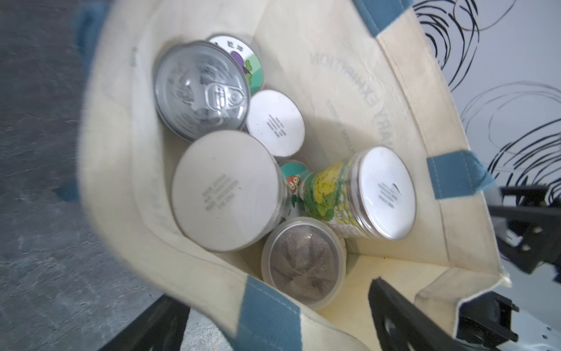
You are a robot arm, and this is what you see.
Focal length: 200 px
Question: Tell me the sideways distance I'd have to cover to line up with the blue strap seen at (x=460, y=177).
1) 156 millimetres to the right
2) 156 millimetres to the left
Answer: 1) 156 millimetres to the right

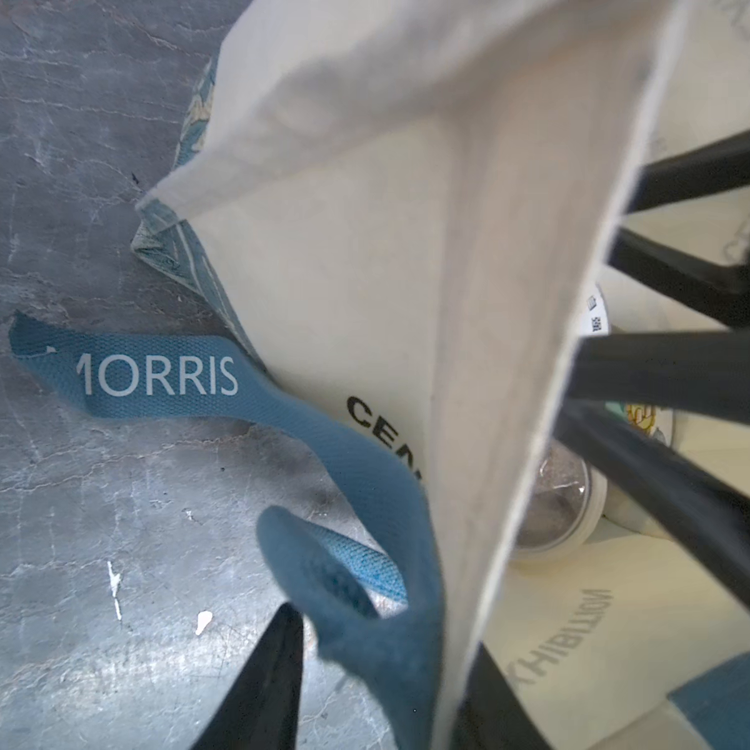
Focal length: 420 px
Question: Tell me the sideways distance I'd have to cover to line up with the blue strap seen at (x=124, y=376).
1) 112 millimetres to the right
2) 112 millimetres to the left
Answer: 2) 112 millimetres to the left

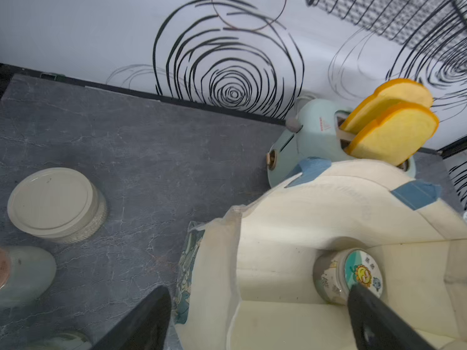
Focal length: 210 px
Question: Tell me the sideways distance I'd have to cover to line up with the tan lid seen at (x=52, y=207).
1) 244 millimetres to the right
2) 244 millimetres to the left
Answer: 2) 244 millimetres to the left

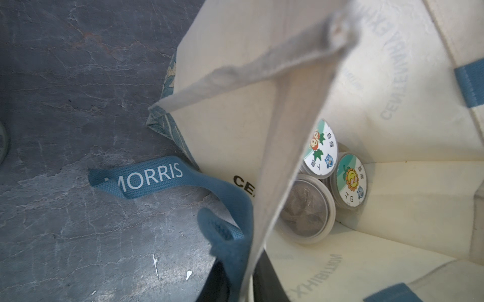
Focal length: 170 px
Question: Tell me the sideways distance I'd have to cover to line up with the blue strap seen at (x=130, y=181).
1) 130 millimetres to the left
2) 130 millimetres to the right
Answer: 1) 130 millimetres to the left

